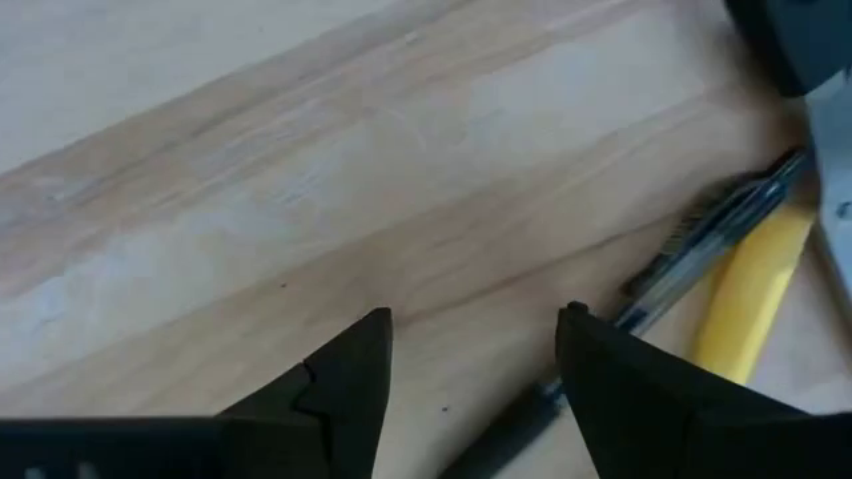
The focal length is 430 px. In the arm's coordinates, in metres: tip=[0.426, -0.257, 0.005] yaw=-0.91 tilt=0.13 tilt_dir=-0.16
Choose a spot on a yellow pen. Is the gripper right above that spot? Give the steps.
Yellow pen: pixel (752, 288)
Spot straight below the gripper: (461, 301)
Gap right in the picture ≈ 0.078 m
Gap up in the picture ≈ 0.005 m
Picture right, in the arm's axes = (cos(yaw), sin(yaw)) = (cos(-0.91), sin(-0.91)) = (0.614, -0.790)
Picture up, in the arm's axes = (-sin(yaw), cos(yaw)) = (0.790, 0.614)
Move = gap right * picture right + gap up * picture up = 0.078 * (0.614, -0.790) + 0.005 * (0.790, 0.614) = (0.052, -0.059) m
New position = tip + move = (0.426, -0.257) + (0.052, -0.059) = (0.478, -0.316) m
Distance to move = sqrt(0.052^2 + (-0.059)^2) = 0.079 m
Lined up (within 0.02 m)? 0.079 >= 0.02, so no
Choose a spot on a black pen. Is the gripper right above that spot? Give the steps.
Black pen: pixel (692, 246)
Spot straight below the gripper: (461, 301)
Gap right in the picture ≈ 0.062 m
Gap up in the picture ≈ 0.016 m
Picture right, in the arm's axes = (cos(yaw), sin(yaw)) = (cos(-0.91), sin(-0.91)) = (0.614, -0.790)
Picture up, in the arm's axes = (-sin(yaw), cos(yaw)) = (0.790, 0.614)
Move = gap right * picture right + gap up * picture up = 0.062 * (0.614, -0.790) + 0.016 * (0.790, 0.614) = (0.051, -0.039) m
New position = tip + move = (0.426, -0.257) + (0.051, -0.039) = (0.477, -0.296) m
Distance to move = sqrt(0.051^2 + (-0.039)^2) = 0.064 m
Lined up (within 0.02 m)? 0.064 >= 0.02, so no
